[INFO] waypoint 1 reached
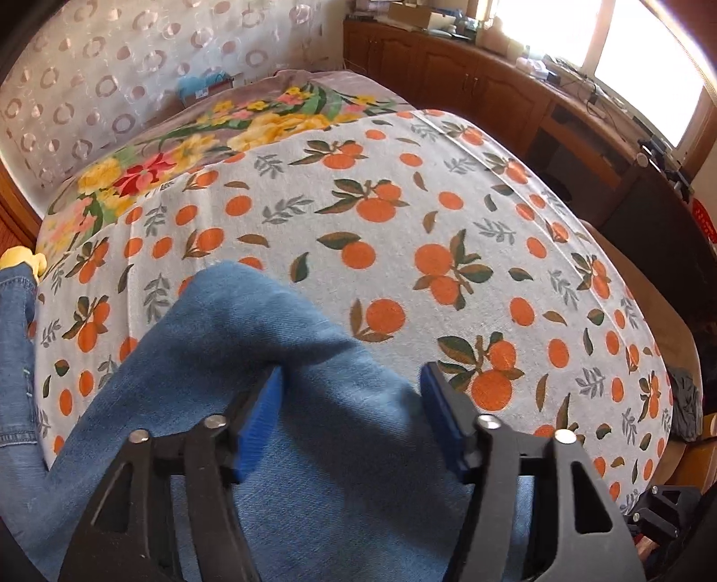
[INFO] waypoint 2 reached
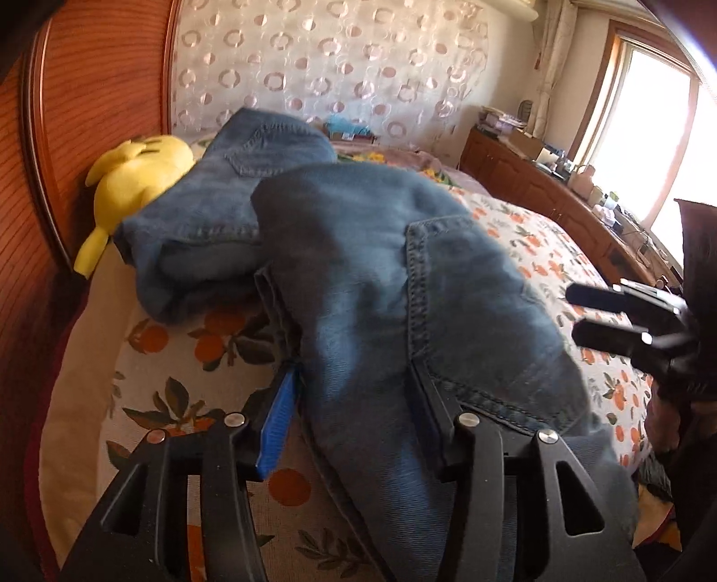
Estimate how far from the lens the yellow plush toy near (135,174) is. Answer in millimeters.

372 mm.

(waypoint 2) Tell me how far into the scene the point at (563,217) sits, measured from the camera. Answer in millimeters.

About 1194 mm from the camera.

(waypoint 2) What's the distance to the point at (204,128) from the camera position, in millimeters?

About 1450 mm.

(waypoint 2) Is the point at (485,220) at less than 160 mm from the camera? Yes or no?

No

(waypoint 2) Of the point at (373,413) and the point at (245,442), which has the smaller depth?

The point at (245,442) sits closer.

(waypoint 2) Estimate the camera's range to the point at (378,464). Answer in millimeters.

83 mm, roughly.

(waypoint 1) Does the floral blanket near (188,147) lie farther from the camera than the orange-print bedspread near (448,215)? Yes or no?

Yes

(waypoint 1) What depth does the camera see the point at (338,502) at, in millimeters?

95 mm.

